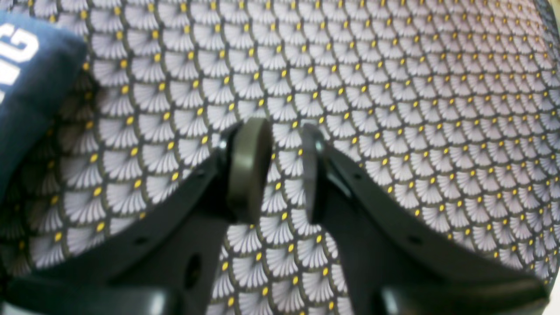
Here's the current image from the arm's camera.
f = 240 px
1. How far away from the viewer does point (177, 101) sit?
21.3cm, roughly.
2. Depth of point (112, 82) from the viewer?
I'd say 20.4cm.
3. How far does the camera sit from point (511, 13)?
Roughly 33.4cm from the viewpoint.
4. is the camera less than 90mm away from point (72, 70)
No
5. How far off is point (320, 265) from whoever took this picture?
Roughly 21.2cm.
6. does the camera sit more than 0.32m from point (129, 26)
No
